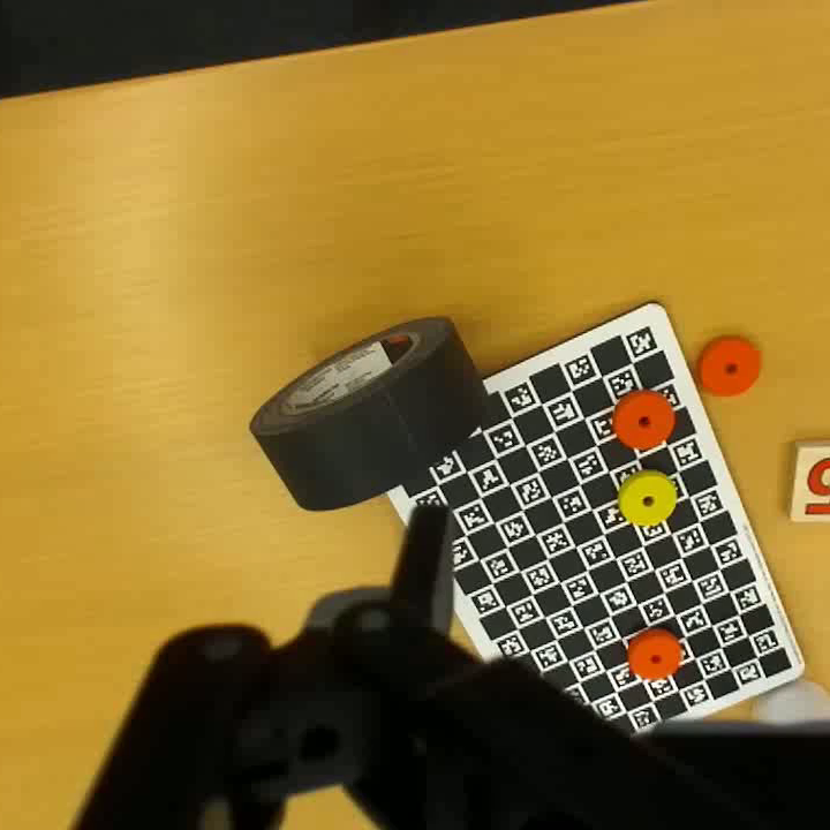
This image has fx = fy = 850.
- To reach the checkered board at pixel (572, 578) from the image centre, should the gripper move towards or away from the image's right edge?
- towards
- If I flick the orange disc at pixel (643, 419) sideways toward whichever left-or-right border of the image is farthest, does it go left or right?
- left
